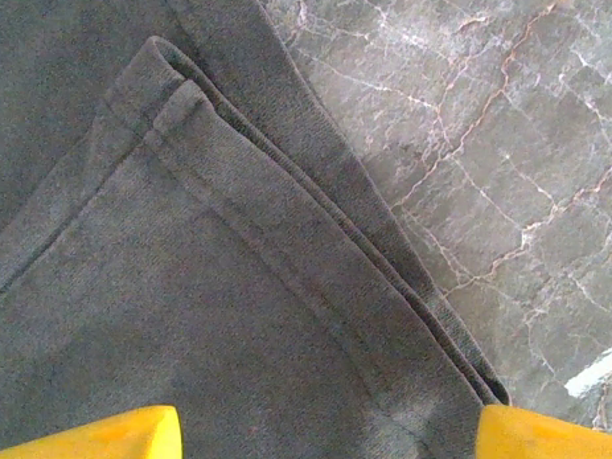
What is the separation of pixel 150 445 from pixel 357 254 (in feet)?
0.269

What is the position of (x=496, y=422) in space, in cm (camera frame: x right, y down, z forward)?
(3.1, 3.1, 8.2)

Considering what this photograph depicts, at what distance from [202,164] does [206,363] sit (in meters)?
0.061

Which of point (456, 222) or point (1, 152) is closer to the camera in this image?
point (456, 222)

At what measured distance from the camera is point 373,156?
14.7 centimetres

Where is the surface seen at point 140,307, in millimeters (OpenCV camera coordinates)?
(-52, 25, 164)

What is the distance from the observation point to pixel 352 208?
146 mm

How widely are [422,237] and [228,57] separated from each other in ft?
0.250

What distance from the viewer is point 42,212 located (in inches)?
6.53

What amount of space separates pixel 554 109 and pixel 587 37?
20 millimetres

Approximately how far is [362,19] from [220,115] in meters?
0.049

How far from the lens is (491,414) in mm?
85

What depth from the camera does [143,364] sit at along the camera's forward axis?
166 millimetres

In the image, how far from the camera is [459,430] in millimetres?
133

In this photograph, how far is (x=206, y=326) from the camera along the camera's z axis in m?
0.161

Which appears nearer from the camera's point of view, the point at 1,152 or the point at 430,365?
the point at 430,365

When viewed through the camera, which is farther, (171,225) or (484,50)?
(171,225)

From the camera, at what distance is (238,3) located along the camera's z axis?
0.148 meters

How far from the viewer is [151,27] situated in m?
0.154

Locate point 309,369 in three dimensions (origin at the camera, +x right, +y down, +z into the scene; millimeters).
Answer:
(1, 41, 152)

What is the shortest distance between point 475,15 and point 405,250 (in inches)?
2.62
